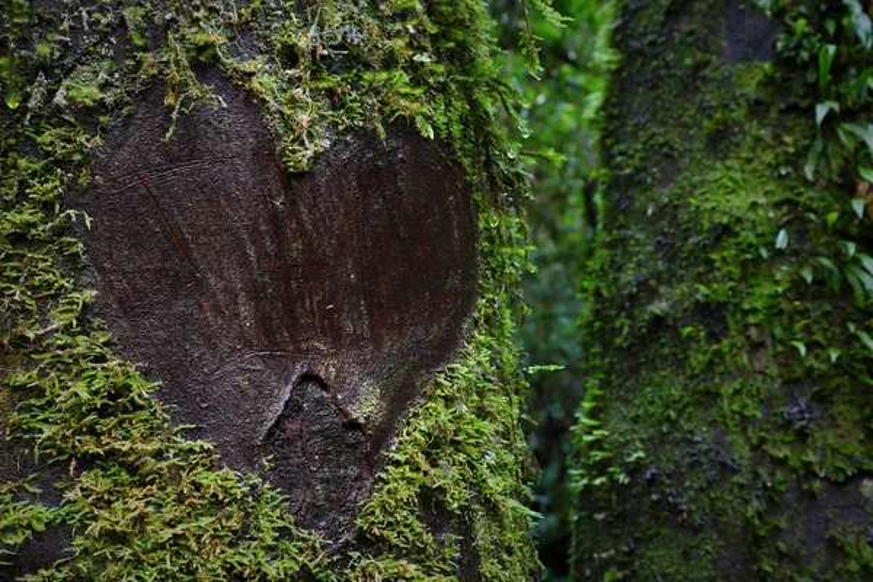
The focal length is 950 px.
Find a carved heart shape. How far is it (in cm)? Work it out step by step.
Position in the image: (280, 288)
Endpoints: (122, 122), (402, 415)
Size in the image = sqrt((402 - 122)**2 + (415 - 122)**2) = 405 px
Actual size ~ 23.0 cm
Depth = focal length * actual size / size in the image = 950 * 23.0 / 405 = 54.0 cm
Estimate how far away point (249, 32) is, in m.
0.55
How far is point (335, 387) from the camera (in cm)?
54.5
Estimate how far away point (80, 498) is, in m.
0.51
